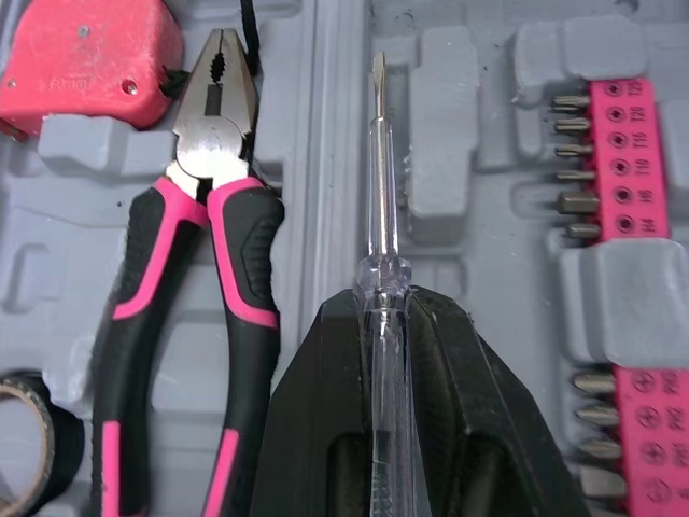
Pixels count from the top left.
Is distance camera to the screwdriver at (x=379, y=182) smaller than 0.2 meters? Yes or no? yes
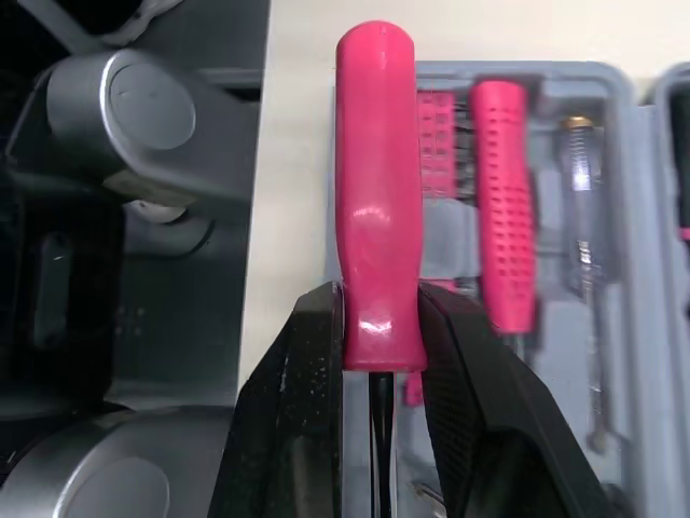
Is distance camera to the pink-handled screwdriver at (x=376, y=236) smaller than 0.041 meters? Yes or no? no
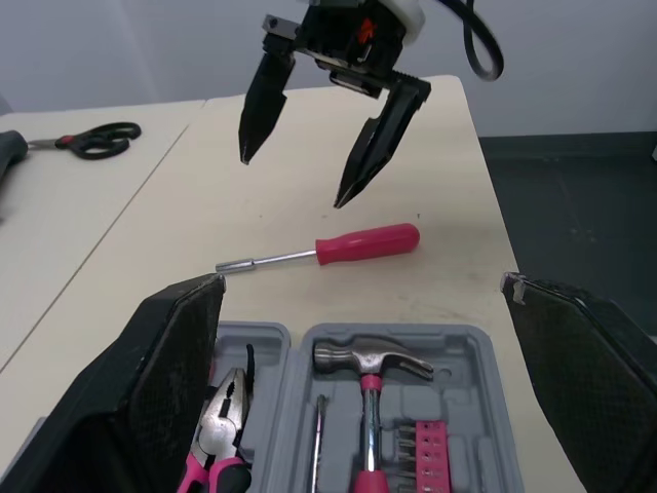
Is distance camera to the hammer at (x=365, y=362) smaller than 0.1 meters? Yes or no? no
